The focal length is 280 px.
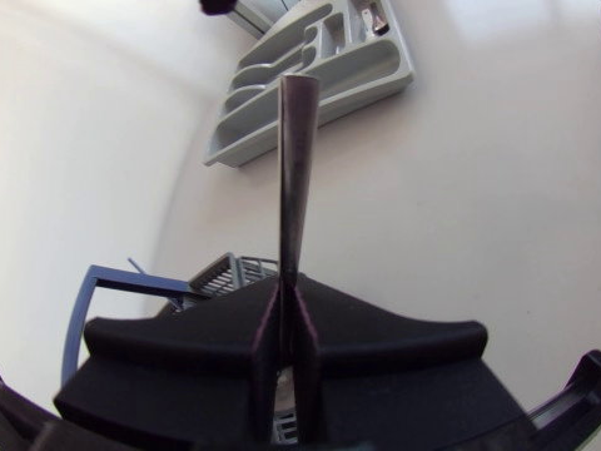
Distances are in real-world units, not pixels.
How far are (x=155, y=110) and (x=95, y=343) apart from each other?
80.1cm

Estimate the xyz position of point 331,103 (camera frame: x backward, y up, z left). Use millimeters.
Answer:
(-299, 137, -36)

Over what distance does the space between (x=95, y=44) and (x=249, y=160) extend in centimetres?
62.0

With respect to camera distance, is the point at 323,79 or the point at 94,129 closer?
the point at 323,79

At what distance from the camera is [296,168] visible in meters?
0.065

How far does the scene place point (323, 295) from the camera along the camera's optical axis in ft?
0.252

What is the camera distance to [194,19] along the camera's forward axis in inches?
29.96

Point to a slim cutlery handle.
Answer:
(294, 177)

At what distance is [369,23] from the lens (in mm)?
356

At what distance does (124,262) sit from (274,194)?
0.451m

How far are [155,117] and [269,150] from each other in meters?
0.457

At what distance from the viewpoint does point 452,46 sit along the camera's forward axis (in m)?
0.248

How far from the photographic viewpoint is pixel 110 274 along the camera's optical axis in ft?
0.575

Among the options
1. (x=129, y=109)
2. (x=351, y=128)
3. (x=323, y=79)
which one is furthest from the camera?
(x=129, y=109)

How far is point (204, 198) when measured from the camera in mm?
541

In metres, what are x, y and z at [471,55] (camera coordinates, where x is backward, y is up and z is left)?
(-0.229, 0.180, -0.192)

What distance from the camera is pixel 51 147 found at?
452mm

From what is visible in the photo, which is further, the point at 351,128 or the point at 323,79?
the point at 323,79
